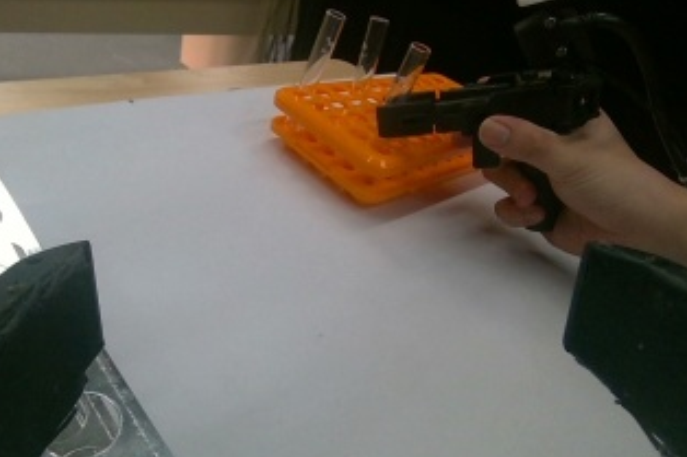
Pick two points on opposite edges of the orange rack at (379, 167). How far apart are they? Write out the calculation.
Actual size: about 13.3 cm
Edges: (305, 88), (431, 185)
Size in pixels = sqrt((431 - 305)^2 + (185 - 88)^2) = 159 px
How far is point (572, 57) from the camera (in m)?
0.291
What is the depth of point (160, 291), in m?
0.260
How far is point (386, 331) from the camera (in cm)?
27.6
